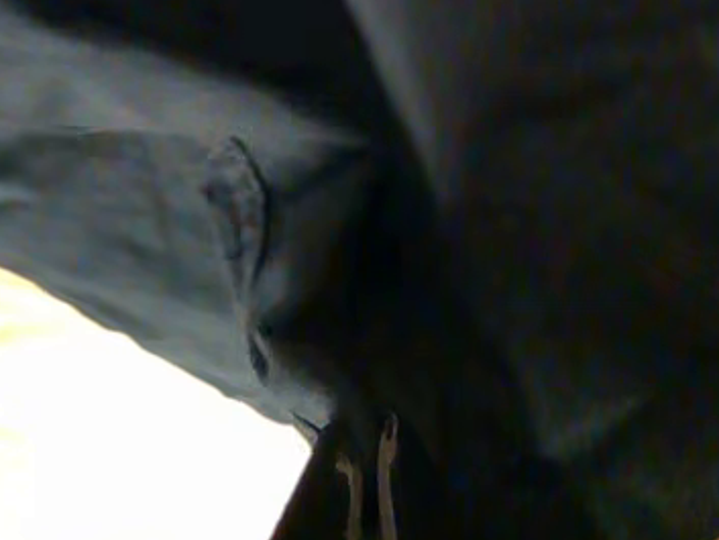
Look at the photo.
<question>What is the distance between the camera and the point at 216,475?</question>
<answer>264 mm</answer>
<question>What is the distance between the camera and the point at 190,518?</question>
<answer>284 mm</answer>
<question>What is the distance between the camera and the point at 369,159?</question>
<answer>158 mm</answer>
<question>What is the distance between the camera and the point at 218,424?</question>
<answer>248 mm</answer>
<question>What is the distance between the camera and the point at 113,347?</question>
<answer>240 mm</answer>
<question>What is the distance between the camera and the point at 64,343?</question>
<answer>245 mm</answer>
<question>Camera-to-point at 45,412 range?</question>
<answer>270 mm</answer>
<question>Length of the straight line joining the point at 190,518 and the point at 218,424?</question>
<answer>62 mm</answer>
